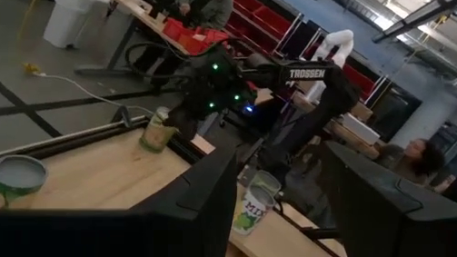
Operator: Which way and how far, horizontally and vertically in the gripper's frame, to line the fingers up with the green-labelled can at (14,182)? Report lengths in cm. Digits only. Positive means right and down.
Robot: [-33.8, 17.7]
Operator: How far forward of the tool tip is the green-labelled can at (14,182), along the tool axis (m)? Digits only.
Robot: 0.235
